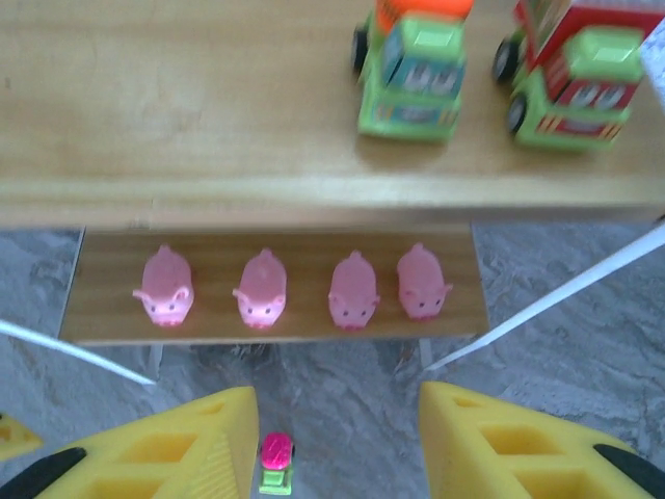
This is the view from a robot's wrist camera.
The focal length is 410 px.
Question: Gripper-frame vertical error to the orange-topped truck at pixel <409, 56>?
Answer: Shift 7.3 centimeters up.

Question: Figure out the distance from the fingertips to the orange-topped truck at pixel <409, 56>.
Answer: My estimate: 8.8 centimeters.

